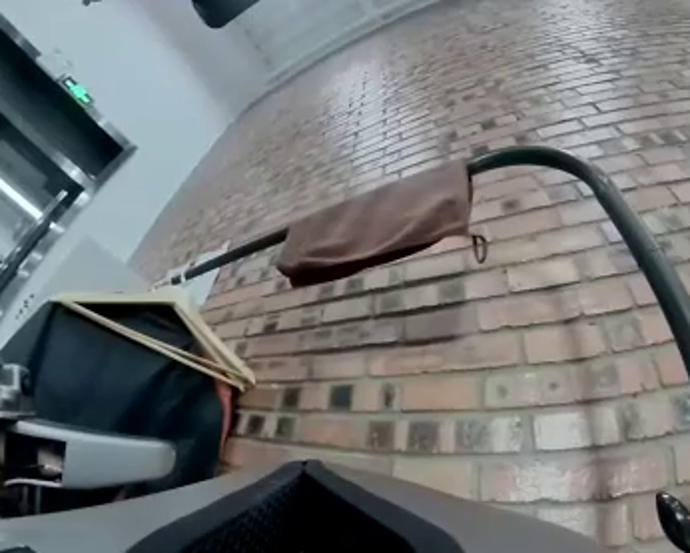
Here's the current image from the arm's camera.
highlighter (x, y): not in frame
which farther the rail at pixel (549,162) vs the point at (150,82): the point at (150,82)
